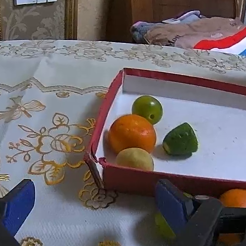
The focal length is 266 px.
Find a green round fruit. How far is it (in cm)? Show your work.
Location: (147, 109)
Opposite edges: (134, 101), (162, 115)
Size in the image = √((162 - 134)² + (115 - 101)²) = 31 px
Physical size ≈ 3.5 cm
Distance = focal length · physical size / size in the image = 266 · 3.5 / 31 = 30.0 cm
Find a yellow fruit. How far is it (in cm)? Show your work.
Location: (134, 159)
Opposite edges: (116, 154), (153, 161)
Size in the image = √((153 - 116)² + (161 - 154)²) = 38 px
Physical size ≈ 3.0 cm
Distance = focal length · physical size / size in the image = 266 · 3.0 / 38 = 21.0 cm
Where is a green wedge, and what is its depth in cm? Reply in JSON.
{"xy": [181, 139], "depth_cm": 23.8}
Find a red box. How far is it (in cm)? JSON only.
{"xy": [205, 184], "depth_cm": 17.8}
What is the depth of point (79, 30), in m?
1.10
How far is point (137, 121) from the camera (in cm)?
23.6
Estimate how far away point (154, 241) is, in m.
0.17
